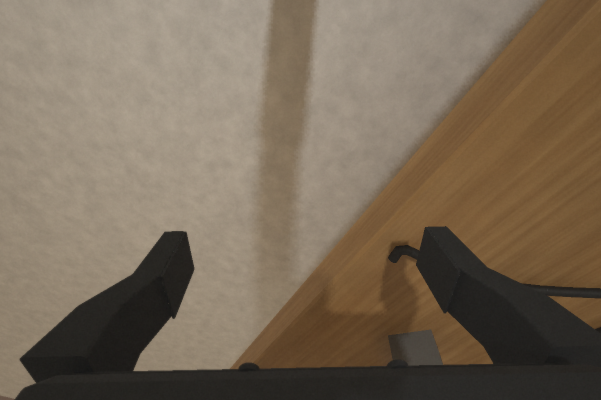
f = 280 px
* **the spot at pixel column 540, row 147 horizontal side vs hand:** Right.
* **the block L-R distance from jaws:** Right 8.7 centimeters.
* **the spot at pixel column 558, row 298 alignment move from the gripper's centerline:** Right 16.6 centimeters, down 6.6 centimeters.
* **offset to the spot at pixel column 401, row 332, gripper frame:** Right 8.1 centimeters, down 12.2 centimeters, forward 4.5 centimeters.
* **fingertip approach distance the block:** 3.2 centimeters.
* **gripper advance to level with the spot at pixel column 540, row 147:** 2.0 centimeters.
